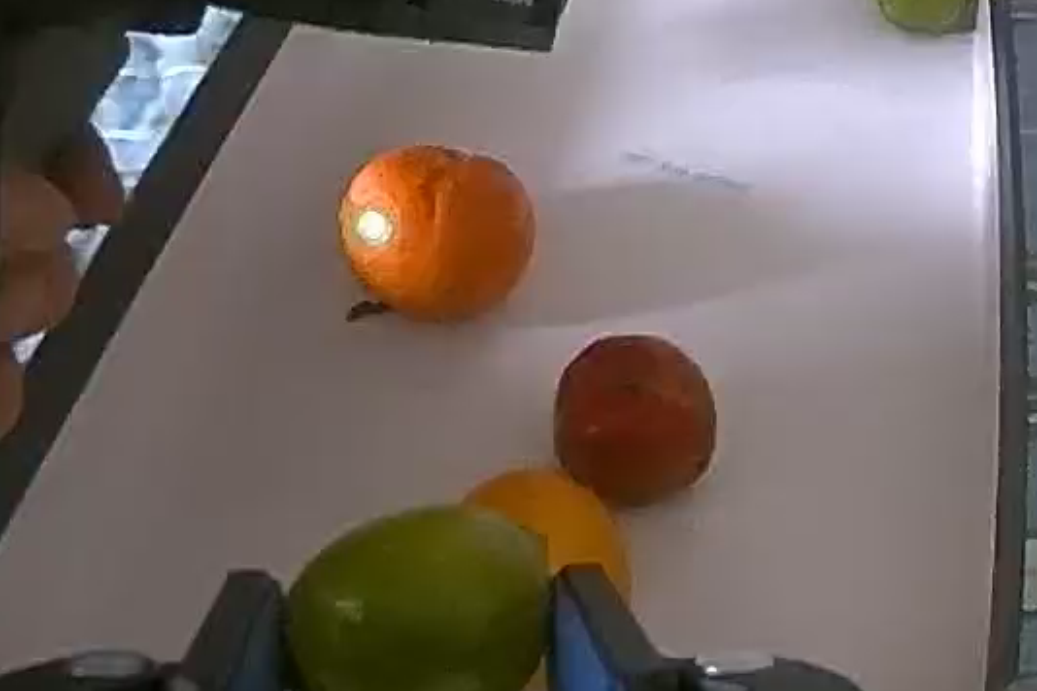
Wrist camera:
Q1. Would it be a mistake to describe the green fruit at 420,614 as being to the right of the red fruit at 635,412 in this photo?
A1. yes

Q2. Switching sharp focus from the green fruit at 420,614 to the red fruit at 635,412, should the focus distance move nearer or farther?
A2. farther

Q3. Would the red fruit at 635,412 need a longer hook than the green fruit at 420,614 to pull it in to the camera?
A3. yes

Q4. To push the red fruit at 635,412 away from the green fruit at 420,614, should I put my hand on the left or right side of the red fruit at 635,412, as seen from the camera?
A4. left

